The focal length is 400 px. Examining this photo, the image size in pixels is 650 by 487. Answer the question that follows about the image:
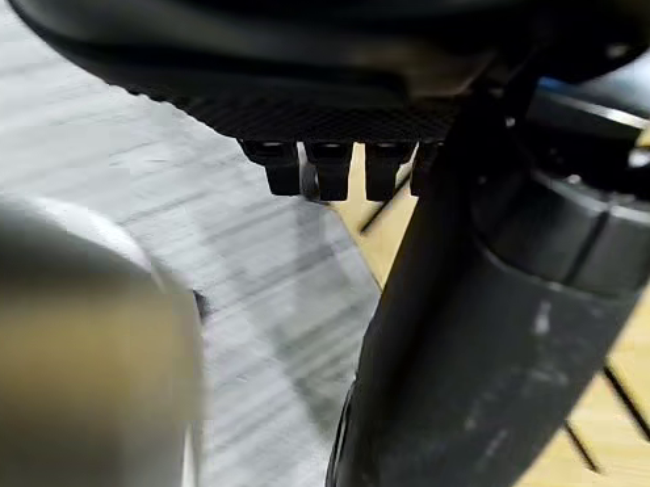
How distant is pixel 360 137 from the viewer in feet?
0.279

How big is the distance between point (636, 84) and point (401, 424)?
61 millimetres

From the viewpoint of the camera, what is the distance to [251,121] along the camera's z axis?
0.081 metres

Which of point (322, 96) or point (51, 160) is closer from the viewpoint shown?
point (322, 96)

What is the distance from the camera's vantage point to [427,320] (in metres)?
0.059

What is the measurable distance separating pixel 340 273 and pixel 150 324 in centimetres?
58.7

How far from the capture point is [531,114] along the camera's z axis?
0.049 meters

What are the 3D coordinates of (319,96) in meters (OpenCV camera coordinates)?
(-0.001, -0.022, 0.062)

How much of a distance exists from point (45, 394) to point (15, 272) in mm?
52

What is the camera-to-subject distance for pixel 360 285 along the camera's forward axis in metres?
0.701

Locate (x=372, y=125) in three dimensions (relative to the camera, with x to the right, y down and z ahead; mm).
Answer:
(9, -23, 78)

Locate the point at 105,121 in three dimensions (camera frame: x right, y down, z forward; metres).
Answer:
(-0.362, -0.202, 0.698)

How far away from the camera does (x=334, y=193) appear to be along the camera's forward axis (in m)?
0.166

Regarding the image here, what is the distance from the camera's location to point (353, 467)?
0.263ft

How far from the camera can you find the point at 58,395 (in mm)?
131

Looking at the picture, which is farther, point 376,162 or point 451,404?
point 376,162

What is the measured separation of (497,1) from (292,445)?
0.654m

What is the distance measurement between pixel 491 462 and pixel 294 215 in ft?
2.182

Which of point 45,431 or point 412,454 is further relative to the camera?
point 45,431

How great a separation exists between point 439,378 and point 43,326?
0.431 feet

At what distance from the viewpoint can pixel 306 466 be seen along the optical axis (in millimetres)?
596

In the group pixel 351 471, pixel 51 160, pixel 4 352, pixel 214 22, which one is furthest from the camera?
pixel 51 160

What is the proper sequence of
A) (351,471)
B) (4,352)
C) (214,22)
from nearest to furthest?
(214,22), (351,471), (4,352)
